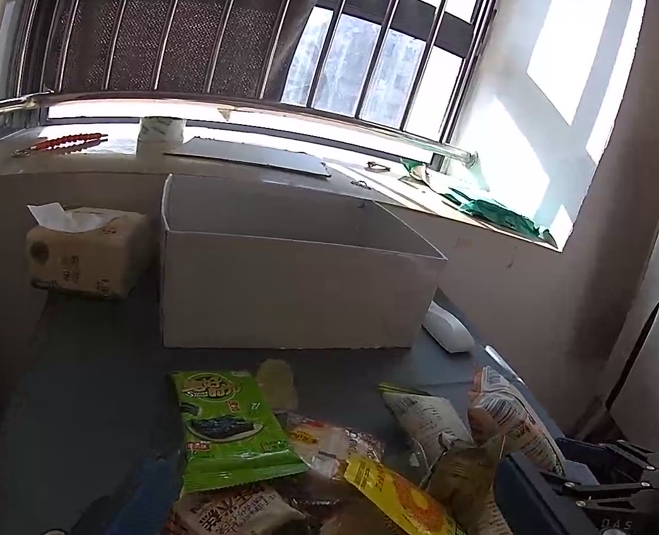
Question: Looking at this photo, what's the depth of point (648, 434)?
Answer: Somewhere near 58.5 cm.

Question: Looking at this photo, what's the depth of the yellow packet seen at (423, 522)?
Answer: Somewhere near 17.9 cm.

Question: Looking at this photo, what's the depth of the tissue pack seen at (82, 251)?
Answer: Somewhere near 36.1 cm.

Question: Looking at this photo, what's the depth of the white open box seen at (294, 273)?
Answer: Somewhere near 35.5 cm.

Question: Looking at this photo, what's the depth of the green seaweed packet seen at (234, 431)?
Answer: Somewhere near 23.9 cm.

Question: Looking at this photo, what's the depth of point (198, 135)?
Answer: Somewhere near 81.5 cm.

